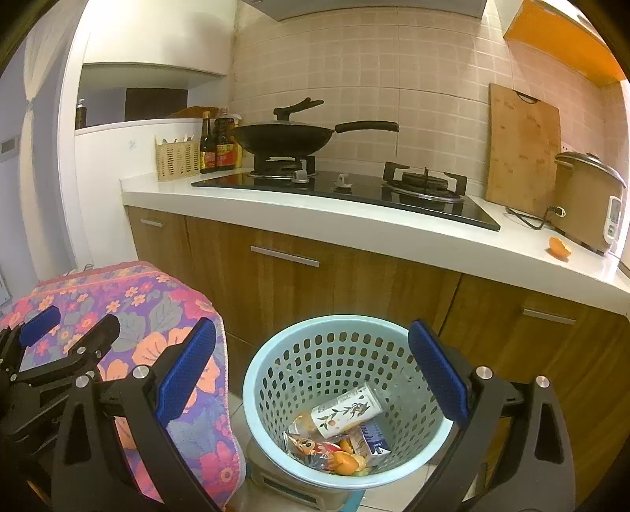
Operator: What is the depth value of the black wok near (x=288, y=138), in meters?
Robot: The camera is separated from the black wok near (x=288, y=138) by 0.588 meters.
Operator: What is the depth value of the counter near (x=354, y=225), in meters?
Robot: The camera is separated from the counter near (x=354, y=225) by 0.348 meters.
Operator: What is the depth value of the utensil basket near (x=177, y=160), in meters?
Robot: The camera is separated from the utensil basket near (x=177, y=160) by 0.762 meters.
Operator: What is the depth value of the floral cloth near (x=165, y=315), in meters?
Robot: The camera is separated from the floral cloth near (x=165, y=315) by 0.276 meters.
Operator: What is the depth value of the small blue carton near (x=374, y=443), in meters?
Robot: The camera is separated from the small blue carton near (x=374, y=443) by 0.325 meters.
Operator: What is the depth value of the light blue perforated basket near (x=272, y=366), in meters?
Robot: The camera is separated from the light blue perforated basket near (x=272, y=366) by 0.321 meters.
